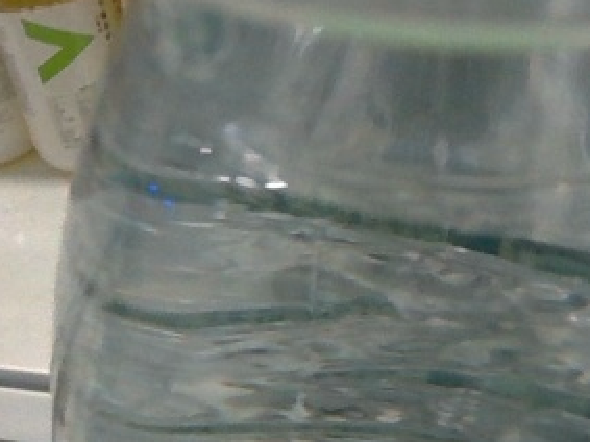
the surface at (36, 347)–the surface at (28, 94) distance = 14.6 centimetres
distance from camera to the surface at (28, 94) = 43.9 centimetres
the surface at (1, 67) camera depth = 45.4 centimetres
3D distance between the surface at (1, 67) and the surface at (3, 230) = 9.0 centimetres
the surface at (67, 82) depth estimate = 42.9 centimetres
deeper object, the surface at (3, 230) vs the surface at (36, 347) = the surface at (3, 230)
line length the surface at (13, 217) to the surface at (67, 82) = 8.0 centimetres
